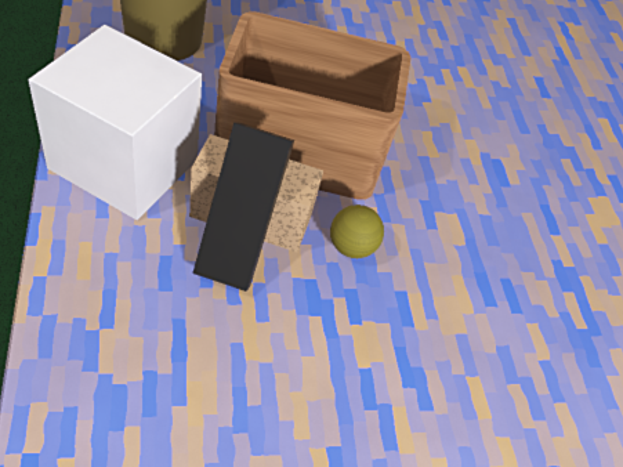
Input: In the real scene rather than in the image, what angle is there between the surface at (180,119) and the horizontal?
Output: Approx. 90 degrees
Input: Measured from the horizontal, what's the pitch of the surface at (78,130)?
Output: Approx. 90 degrees
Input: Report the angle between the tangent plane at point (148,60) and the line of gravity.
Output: Approx. 90 degrees
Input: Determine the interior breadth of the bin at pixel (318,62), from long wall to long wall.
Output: Approx. 7 cm
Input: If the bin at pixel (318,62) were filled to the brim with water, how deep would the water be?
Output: Approx. 8 cm
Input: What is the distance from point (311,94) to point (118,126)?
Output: Approx. 14 cm
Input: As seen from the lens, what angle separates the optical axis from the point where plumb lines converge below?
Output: Approx. 40 degrees
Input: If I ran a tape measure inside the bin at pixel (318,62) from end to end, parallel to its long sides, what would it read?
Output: Approx. 12 cm
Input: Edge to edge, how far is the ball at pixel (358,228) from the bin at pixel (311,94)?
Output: Approx. 3 cm
